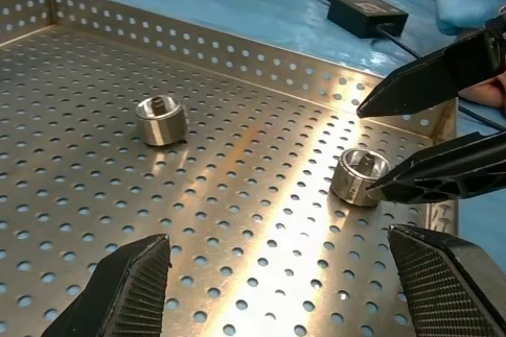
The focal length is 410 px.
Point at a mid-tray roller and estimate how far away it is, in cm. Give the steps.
Location: (161, 120)
Opposite edges: (157, 96), (167, 145)
Apparent size = √((167 - 157)² + (145 - 96)²) = 50 px
True size ≈ 3.5 cm
Depth = focal length × true size / apparent size = 410 × 3.5 / 50 = 28.7 cm
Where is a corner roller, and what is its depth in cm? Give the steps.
Location: (362, 175)
Opposite edges: (351, 203), (368, 151)
Apparent size = √((368 - 351)² + (203 - 151)²) = 55 px
True size ≈ 3.6 cm
Depth = focal length × true size / apparent size = 410 × 3.6 / 55 = 26.8 cm
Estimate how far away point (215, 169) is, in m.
0.28
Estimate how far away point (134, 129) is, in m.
0.30
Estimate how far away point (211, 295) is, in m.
0.20
